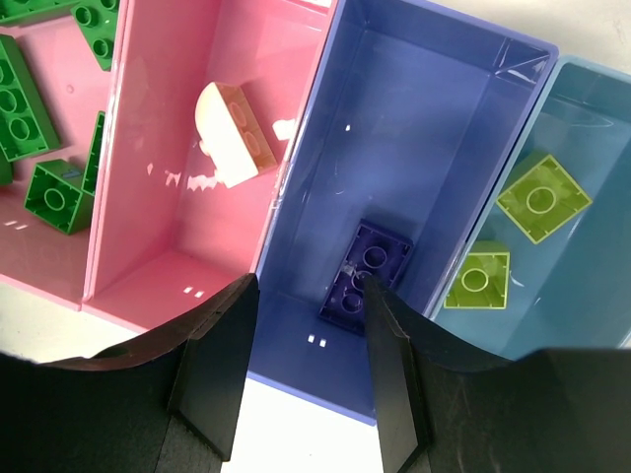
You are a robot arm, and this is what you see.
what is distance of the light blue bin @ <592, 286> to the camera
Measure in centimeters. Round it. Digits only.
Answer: 18
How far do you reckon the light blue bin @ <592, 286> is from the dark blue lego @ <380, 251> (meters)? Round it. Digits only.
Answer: 0.10
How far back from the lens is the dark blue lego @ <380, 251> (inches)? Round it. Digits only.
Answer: 8
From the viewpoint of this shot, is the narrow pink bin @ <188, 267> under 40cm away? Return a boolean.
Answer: true
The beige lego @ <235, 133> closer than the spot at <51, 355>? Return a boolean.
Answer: true
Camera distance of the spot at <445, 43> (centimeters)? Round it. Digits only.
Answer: 16
